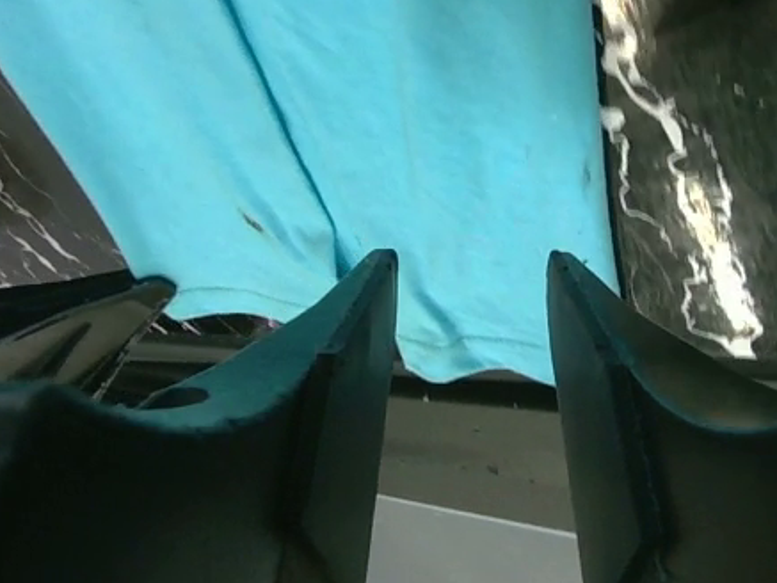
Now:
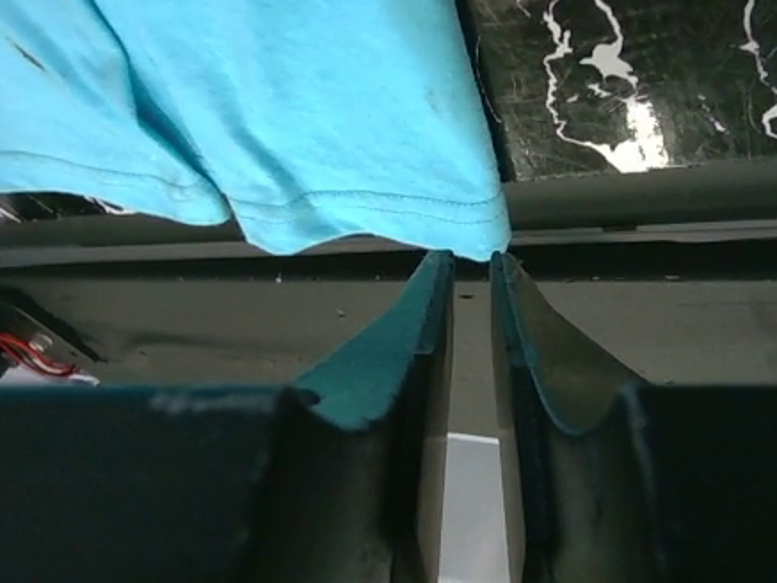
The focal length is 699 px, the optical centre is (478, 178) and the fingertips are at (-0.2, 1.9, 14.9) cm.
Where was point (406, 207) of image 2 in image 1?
[543, 354]
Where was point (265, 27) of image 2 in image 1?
[461, 232]
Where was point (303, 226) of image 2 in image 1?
[456, 362]
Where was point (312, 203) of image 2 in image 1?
[466, 345]
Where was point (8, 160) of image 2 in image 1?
[207, 294]
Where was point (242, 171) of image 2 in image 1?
[414, 318]
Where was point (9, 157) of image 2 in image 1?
[209, 291]
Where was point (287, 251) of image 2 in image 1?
[440, 380]
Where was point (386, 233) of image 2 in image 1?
[521, 370]
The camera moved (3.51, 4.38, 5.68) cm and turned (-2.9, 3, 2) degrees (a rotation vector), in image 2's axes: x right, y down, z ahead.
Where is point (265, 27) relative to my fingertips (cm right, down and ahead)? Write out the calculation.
In image 1: (461, 232)
Lens distortion: small
Corrected for the turn = (461, 232) rotated by (2.9, -3, -2) degrees = (426, 198)
Parallax in y = 198 - 27 = 171 px
Pixels from centre = 198 - 178 = 20 px
Depth = (focal length * move down - pixels from centre * move ahead) / parallax = (699 * 4.38 - 20 * 5.68) / 171 = (3061.62 - 113.6) / 171 = 2948.02 / 171 = 17.2 cm
Right of the camera = (x - centre x) * depth / focal length = (265 - 478) * 17.2 / 699 = -5.2 cm
Down from the camera = (y - centre y) * depth / focal length = (27 - 178) * 17.2 / 699 = -3.7 cm
From the fingertips = (right, down, depth) - fingertips = (-5.2, -3.7, 17.2) - (-0.2, 1.9, 14.9) = (-5.0, -5.6, 2.3) cm
Would the fingertips close on that exact spot? no
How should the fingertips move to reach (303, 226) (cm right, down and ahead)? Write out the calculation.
In image 1: (456, 362)
Lens distortion: small
Corrected for the turn = (456, 362) rotated by (2.9, -3, -2) degrees = (426, 326)
Parallax in x = 426 - 303 = 123 px
Pixels from centre = 426 - 478 = -52 px
Depth = (focal length * move right - pixels from centre * move ahead) / parallax = (699 * 3.51 - (-52) * 5.68) / 123 = (2453.49 - (-295.36)) / 123 = 2748.85 / 123 = 22.3 cm
Right of the camera = (x - centre x) * depth / focal length = (303 - 478) * 22.3 / 699 = -5.6 cm
Down from the camera = (y - centre y) * depth / focal length = (226 - 178) * 22.3 / 699 = 1.5 cm
From the fingertips = (right, down, depth) - fingertips = (-5.6, 1.5, 22.3) - (-0.2, 1.9, 14.9) = (-5.4, -0.4, 7.4) cm
Would the fingertips close on that exact spot? no
